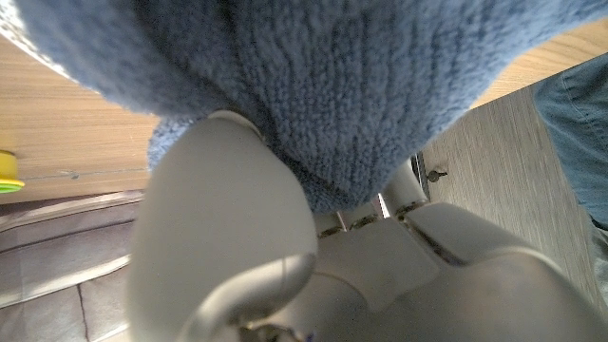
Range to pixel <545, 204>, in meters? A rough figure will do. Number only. 1.2
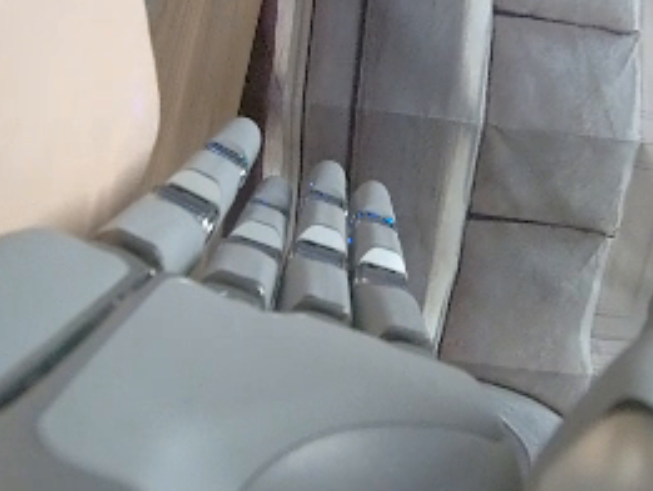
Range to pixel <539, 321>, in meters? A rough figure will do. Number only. 0.6
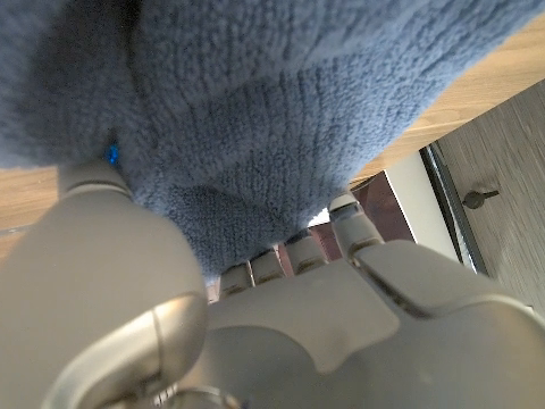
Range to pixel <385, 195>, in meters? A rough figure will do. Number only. 0.7
